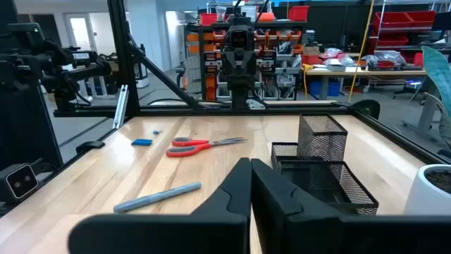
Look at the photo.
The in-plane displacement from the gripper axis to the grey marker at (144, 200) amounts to 137 mm to the left and 171 mm down.
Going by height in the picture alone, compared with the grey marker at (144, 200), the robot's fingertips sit higher.
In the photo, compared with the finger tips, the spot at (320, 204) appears lower.
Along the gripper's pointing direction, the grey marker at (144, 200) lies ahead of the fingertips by 191 mm.
